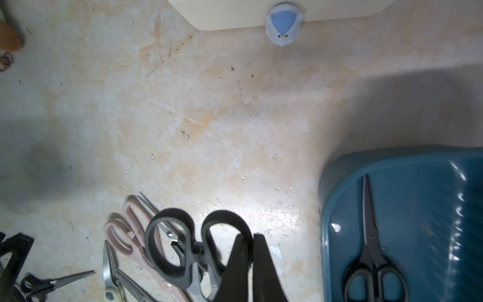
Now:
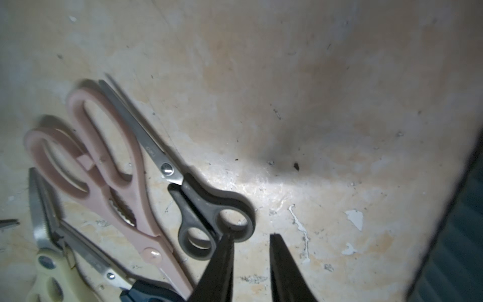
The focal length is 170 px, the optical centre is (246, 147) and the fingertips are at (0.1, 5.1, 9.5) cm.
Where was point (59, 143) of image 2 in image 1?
[119, 227]
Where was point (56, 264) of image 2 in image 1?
[115, 296]
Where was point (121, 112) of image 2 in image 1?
[146, 208]
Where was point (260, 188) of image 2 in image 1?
[219, 238]
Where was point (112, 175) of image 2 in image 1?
[143, 240]
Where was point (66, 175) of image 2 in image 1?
[121, 242]
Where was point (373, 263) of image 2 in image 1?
[297, 279]
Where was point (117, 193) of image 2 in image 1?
[146, 249]
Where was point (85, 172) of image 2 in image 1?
[130, 240]
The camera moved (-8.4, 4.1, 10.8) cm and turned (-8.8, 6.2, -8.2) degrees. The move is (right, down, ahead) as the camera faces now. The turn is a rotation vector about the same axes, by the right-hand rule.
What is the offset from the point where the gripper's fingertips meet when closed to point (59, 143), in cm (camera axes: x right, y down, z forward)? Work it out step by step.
Match in image 1: (119, 227)
Lens distortion: small, but non-square pixels can throw off triangulation
Estimated depth ≈ 11.5 cm
Right of the camera ≈ -12.8 cm
Down from the camera ≈ -0.3 cm
Offset = (right, down, depth) − fingertips = (-12.8, -0.3, 11.5) − (0.1, 5.1, 9.5) = (-12.9, -5.4, 2.0) cm
Would the fingertips close on that exact spot? no
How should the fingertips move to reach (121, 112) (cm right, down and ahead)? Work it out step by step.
Match in image 1: (146, 208)
Lens distortion: small, but non-square pixels can throw off triangulation
Estimated depth ≈ 11.0 cm
Right of the camera = (x − centre x) × depth ÷ focal length = (121 − 246) × 11.0 ÷ 170 = -8.1 cm
Down from the camera = (y − centre y) × depth ÷ focal length = (112 − 147) × 11.0 ÷ 170 = -2.3 cm
Offset = (right, down, depth) − fingertips = (-8.1, -2.3, 11.0) − (0.1, 5.1, 9.5) = (-8.2, -7.4, 1.5) cm
Would the fingertips close on that exact spot? no
